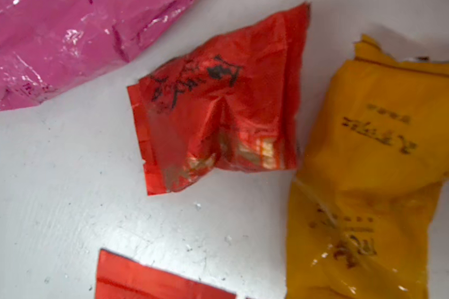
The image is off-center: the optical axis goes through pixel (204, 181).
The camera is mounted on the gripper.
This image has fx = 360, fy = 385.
position of the red sachet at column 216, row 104 wrt camera, x right, y down, z forward, units centimeters? (0.7, -2.7, 13.8)
